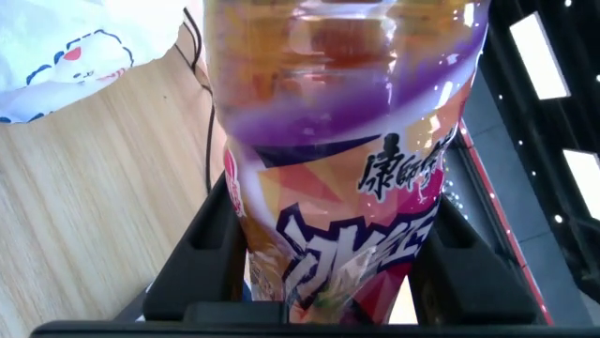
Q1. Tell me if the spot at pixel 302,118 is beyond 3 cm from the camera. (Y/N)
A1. Y.

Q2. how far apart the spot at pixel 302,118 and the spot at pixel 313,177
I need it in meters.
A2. 0.014 m.

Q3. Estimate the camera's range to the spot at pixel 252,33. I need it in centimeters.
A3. 5.8 cm.

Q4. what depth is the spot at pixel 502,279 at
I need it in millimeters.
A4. 70 mm.

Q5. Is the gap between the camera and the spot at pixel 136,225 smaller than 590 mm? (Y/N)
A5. Y.

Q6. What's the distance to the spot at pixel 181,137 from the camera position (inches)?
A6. 14.3 in.

